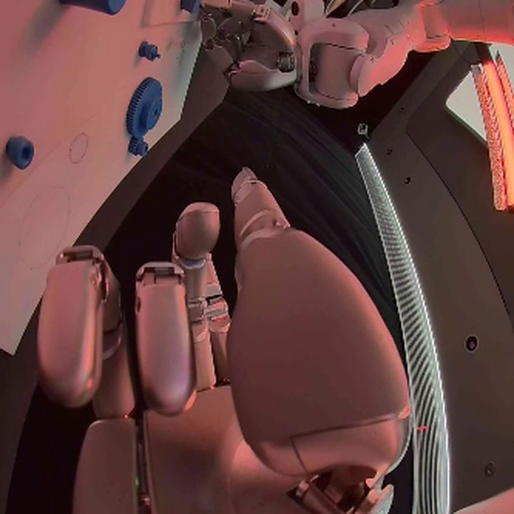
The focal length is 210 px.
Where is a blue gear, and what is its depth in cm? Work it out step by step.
Location: (145, 108)
Endpoints: (129, 151), (155, 81)
Size in the image = sqrt((155 - 129)^2 + (151 - 81)^2) = 75 px
Real size ≈ 7.5 cm
Depth = focal length * real size / size in the image = 210 * 7.5 / 75 = 21.0 cm
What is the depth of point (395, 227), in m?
1.648
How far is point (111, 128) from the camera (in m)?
0.171
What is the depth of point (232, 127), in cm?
114.0
